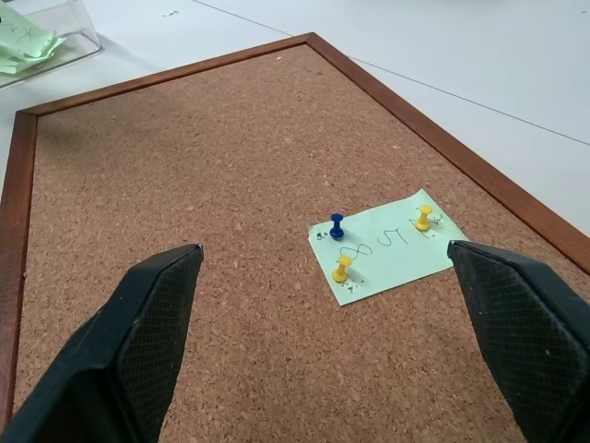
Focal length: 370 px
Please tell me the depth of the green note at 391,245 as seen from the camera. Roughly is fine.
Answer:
approx. 0.19 m
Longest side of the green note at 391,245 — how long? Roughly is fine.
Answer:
approx. 0.08 m
